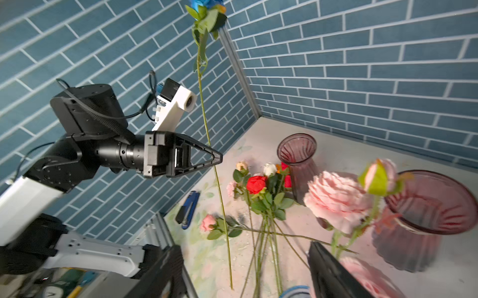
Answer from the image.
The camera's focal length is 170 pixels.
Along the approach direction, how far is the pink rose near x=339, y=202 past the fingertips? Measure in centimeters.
6.8 cm
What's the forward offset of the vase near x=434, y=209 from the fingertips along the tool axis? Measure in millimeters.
137 mm
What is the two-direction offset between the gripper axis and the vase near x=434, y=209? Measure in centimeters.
right by 30.5 cm, down by 10.3 cm
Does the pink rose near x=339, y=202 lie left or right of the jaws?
right
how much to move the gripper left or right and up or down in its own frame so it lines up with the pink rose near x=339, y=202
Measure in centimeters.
right by 9.8 cm, down by 2.7 cm
